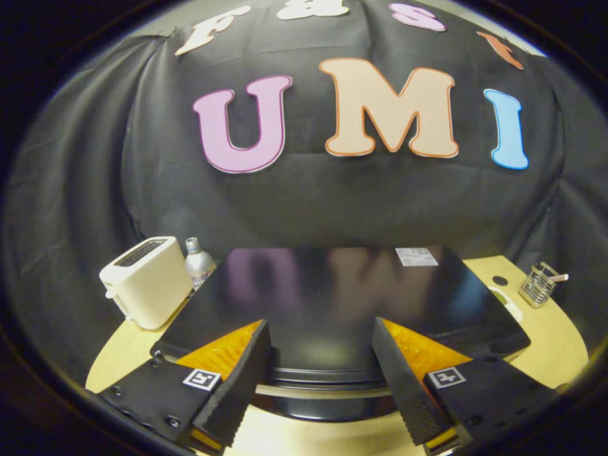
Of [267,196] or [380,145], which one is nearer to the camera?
[380,145]

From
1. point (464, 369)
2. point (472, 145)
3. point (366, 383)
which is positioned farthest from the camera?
point (472, 145)

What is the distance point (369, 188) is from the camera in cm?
52.3

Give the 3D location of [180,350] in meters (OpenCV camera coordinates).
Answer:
(-0.104, 0.108, 0.126)

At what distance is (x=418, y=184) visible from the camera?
0.495 meters

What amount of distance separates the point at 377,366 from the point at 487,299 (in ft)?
0.466

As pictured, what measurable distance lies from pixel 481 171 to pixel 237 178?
27.08 inches

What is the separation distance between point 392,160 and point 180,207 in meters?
0.641

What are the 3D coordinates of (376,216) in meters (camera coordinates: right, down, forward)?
(0.188, -0.038, 0.549)

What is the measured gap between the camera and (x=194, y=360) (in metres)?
0.081

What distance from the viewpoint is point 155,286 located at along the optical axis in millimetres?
365

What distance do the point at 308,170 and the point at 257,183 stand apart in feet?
0.474

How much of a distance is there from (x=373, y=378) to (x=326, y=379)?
0.102ft

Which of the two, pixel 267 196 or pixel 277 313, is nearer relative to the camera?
pixel 277 313

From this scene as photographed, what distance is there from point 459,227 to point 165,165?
0.934 metres

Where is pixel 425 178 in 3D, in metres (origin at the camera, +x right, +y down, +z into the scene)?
(0.308, -0.151, 0.484)

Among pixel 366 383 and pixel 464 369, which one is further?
pixel 366 383

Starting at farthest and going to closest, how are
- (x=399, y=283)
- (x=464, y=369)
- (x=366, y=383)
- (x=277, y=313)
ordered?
(x=399, y=283) → (x=277, y=313) → (x=366, y=383) → (x=464, y=369)

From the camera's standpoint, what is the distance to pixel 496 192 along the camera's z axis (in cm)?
44.7

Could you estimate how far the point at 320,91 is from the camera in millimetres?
424

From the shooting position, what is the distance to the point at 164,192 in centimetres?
60.8

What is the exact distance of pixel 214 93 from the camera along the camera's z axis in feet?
1.558

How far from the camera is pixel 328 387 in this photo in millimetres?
102
